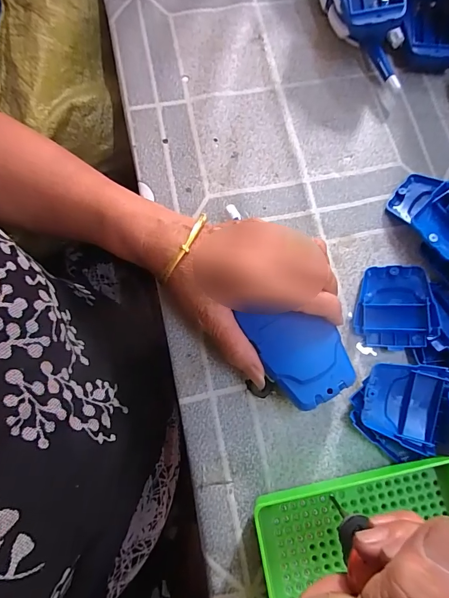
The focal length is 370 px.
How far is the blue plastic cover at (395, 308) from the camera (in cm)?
29.3
